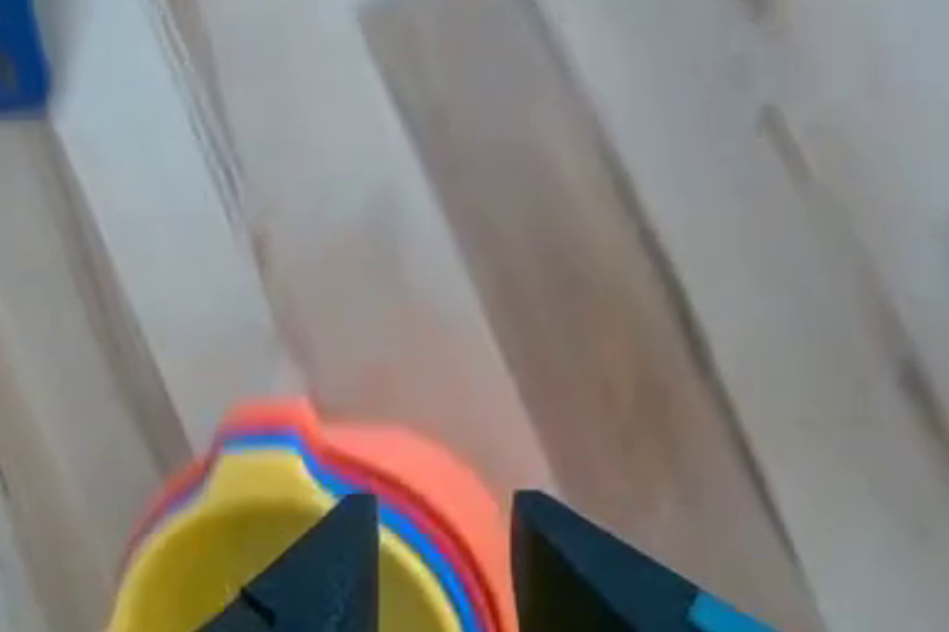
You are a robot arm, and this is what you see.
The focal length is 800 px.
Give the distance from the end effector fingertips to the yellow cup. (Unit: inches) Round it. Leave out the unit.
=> 2
